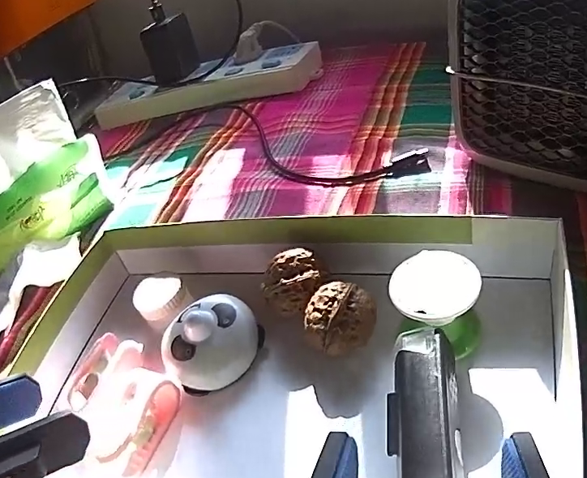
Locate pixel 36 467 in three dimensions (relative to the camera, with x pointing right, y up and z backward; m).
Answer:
(-0.087, -0.065, -0.132)

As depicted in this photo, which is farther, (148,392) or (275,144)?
(275,144)

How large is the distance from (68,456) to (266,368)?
0.094 meters

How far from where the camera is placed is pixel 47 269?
0.311m

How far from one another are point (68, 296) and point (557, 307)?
0.781 ft

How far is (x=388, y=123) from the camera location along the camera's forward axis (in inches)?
14.14

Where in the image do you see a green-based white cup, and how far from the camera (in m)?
(437, 292), 0.175 m

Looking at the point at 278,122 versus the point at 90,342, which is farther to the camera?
the point at 278,122

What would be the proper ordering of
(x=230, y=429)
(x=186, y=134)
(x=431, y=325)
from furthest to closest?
1. (x=186, y=134)
2. (x=230, y=429)
3. (x=431, y=325)

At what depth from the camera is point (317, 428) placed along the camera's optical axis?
7.13 inches

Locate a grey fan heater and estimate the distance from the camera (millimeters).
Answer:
[559, 61], 205 millimeters

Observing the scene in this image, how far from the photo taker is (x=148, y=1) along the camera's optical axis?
634mm

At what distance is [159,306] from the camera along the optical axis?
0.774ft

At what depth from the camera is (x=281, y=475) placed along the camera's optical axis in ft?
0.556

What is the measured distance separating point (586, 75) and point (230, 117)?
31.2 cm

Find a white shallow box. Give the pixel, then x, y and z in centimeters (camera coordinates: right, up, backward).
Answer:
(568, 337), at (9.1, -3.2, -14.6)

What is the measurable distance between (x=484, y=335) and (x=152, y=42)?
454mm

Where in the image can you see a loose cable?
(408, 165)

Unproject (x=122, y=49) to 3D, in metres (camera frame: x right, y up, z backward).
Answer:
(-0.270, 0.288, -0.691)

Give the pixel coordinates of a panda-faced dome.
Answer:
(210, 341)

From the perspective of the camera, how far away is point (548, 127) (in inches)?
8.99

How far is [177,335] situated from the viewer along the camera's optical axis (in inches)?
8.39
